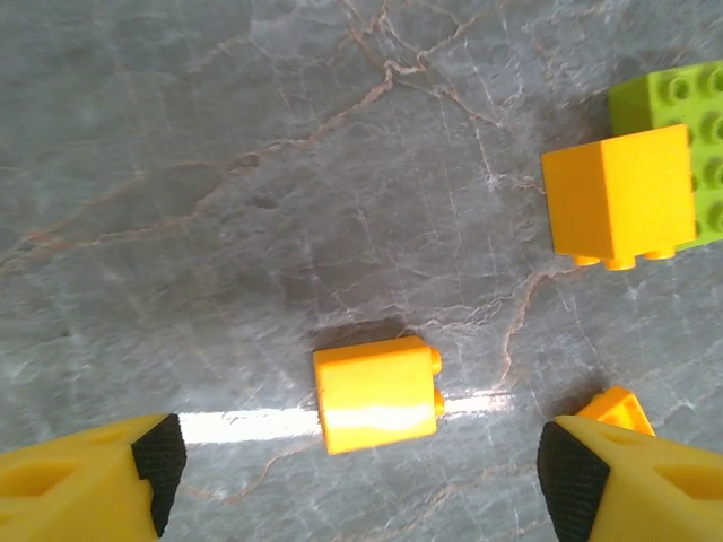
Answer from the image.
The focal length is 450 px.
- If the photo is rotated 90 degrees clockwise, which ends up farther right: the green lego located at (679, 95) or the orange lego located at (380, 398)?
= the green lego
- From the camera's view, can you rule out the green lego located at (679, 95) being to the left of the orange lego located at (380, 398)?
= yes
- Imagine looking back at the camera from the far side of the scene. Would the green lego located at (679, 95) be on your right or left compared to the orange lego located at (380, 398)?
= left
